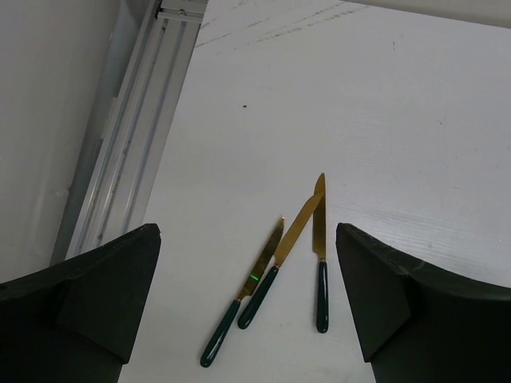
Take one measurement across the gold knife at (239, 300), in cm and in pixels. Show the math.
True span ≈ 18.7 cm
Endpoints: (202, 365), (283, 226)
Apparent span = √((283 − 202)² + (365 − 226)²) = 161 px
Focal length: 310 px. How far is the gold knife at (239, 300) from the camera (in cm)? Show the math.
Depth = focal length × true span ÷ apparent span = 310 × 18.7 ÷ 161 = 36.0 cm
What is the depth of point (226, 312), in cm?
37.0
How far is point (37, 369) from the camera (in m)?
0.071
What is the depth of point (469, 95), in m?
0.444
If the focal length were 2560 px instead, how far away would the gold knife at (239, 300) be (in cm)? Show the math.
Depth = focal length × true span ÷ apparent span = 2560 × 18.7 ÷ 161 = 297.3 cm
